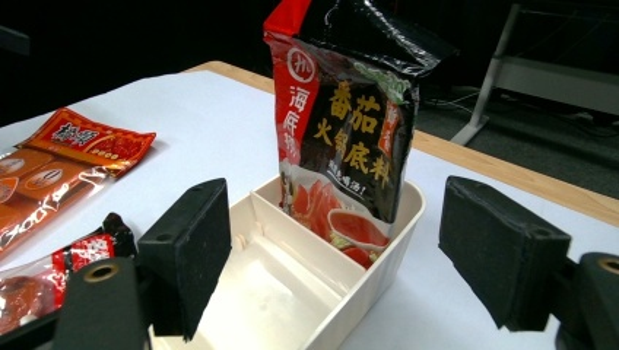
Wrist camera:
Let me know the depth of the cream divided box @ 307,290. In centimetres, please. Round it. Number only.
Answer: 27
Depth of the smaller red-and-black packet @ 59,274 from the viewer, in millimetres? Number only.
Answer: 275
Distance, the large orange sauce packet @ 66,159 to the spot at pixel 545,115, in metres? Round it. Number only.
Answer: 2.15
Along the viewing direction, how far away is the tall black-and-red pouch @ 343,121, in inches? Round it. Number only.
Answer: 8
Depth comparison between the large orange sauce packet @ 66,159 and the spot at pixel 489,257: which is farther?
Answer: large orange sauce packet @ 66,159
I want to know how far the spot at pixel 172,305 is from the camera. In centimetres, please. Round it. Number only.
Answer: 7
